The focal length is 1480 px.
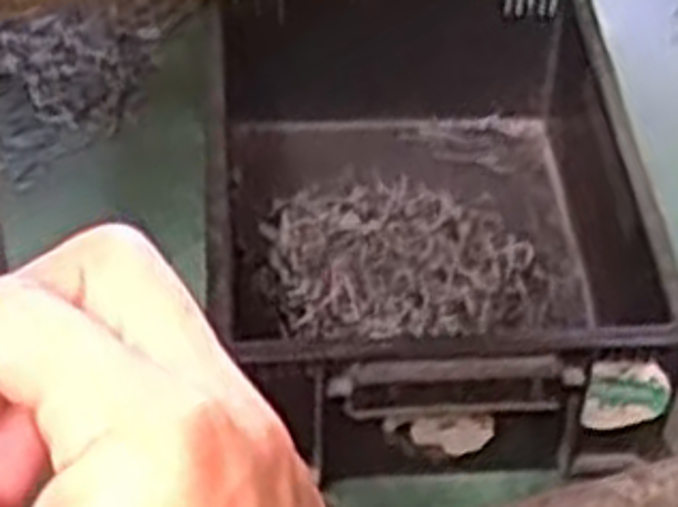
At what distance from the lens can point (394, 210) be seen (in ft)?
2.948

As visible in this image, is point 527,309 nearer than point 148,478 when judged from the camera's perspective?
No

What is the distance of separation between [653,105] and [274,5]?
1.056 feet

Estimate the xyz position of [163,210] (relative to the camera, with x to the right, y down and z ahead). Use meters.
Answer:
(-0.110, -0.026, 0.946)

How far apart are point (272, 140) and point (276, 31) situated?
2.83 inches

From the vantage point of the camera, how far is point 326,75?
3.352 ft

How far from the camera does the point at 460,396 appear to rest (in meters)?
0.753

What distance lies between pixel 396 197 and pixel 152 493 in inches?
27.19

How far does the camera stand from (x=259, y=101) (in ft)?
3.335

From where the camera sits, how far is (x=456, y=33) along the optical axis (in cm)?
102.0

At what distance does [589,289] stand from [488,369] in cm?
21.5

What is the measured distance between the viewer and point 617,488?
2.006 feet

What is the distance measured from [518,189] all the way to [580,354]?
26.7 centimetres

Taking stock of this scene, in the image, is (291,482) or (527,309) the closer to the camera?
(291,482)

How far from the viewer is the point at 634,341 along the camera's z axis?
0.741 metres

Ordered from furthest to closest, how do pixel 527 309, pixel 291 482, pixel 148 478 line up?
pixel 527 309, pixel 291 482, pixel 148 478

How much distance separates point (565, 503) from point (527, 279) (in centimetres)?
29.4

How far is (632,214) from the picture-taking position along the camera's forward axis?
0.831 meters

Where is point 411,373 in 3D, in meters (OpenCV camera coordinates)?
(0.036, 0.059, 0.731)

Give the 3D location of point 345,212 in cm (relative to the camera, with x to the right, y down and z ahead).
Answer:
(0.4, -2.4, 90.1)

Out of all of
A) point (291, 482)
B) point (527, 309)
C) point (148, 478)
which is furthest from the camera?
point (527, 309)

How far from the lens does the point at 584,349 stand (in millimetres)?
746
